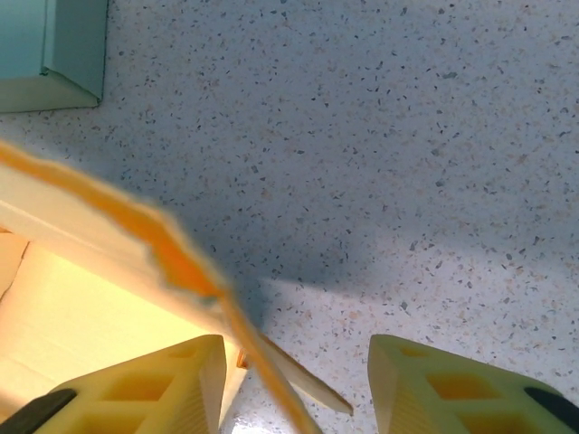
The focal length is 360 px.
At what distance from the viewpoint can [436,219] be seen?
18.8cm

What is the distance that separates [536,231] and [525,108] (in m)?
0.066

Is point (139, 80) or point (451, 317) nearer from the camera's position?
point (451, 317)

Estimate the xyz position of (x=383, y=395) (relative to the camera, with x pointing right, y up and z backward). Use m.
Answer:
(0.021, -0.040, -0.080)

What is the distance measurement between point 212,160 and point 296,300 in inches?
3.77

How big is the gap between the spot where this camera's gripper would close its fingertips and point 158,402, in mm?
41

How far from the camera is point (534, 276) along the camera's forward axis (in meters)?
0.178

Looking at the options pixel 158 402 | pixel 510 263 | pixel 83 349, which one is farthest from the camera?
pixel 83 349

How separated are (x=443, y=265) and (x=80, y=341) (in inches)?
8.19

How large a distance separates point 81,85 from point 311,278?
176 mm

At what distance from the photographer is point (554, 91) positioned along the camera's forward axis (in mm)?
185

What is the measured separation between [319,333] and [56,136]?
20.9 cm

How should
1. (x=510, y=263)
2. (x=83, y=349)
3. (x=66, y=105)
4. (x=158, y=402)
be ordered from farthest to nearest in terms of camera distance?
(x=66, y=105) > (x=83, y=349) > (x=510, y=263) > (x=158, y=402)

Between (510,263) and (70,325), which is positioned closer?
(510,263)

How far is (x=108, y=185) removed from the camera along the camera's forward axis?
22.1 centimetres

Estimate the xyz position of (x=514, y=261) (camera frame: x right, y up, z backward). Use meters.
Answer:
(0.115, -0.021, -0.180)

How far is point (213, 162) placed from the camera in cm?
21.1

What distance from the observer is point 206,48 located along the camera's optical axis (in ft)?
0.720

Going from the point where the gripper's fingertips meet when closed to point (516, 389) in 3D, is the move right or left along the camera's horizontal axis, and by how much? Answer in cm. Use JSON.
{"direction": "right", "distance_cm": 3.9}

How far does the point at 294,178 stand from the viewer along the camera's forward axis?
203 millimetres

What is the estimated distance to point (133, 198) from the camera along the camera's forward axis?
21.8 cm

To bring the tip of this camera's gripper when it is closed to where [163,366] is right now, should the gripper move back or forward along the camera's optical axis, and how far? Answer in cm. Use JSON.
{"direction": "back", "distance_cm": 2.1}

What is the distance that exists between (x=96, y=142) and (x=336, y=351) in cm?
19.5

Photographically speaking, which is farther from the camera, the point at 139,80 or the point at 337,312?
the point at 139,80

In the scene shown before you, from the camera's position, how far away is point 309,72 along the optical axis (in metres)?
0.207

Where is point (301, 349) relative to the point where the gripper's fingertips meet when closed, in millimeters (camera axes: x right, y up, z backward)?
(5, -36, -100)

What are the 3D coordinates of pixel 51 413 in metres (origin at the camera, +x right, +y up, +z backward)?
(-0.039, -0.031, -0.057)
